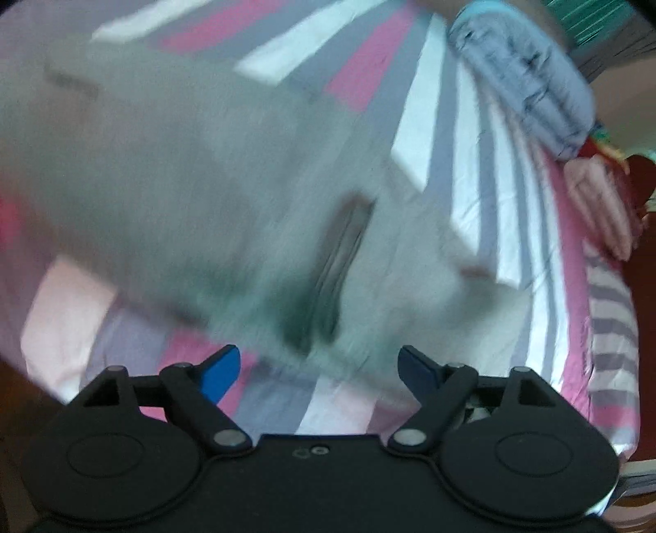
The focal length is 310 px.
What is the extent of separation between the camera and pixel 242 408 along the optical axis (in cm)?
18.2

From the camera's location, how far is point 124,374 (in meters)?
0.08

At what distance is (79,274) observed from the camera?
0.15 meters

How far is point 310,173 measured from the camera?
0.834 ft

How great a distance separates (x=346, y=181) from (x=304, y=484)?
25.9cm

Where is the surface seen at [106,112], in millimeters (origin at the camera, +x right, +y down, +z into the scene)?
(-182, -145, 181)

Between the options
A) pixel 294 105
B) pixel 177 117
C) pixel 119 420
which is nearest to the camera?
pixel 119 420

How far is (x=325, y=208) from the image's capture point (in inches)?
9.92

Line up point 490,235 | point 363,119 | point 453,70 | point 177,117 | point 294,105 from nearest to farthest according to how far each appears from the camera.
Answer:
point 177,117 → point 294,105 → point 363,119 → point 490,235 → point 453,70

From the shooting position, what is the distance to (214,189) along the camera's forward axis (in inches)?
8.31

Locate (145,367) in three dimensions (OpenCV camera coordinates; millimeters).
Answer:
(-109, 54, 162)

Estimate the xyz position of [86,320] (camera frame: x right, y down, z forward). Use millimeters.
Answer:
(-149, 25, 151)

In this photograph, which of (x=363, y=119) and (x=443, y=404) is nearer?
(x=443, y=404)

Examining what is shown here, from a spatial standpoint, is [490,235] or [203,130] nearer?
[203,130]

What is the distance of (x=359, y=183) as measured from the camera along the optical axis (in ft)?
0.91

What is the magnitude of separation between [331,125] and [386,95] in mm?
147

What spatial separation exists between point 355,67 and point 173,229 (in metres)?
0.34

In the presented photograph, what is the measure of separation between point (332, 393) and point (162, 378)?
147mm

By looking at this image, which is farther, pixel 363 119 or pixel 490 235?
pixel 490 235

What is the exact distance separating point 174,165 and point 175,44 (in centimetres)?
18.4

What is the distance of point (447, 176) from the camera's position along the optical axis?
0.36 m

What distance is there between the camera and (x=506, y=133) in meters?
0.55

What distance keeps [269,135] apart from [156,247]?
140 mm
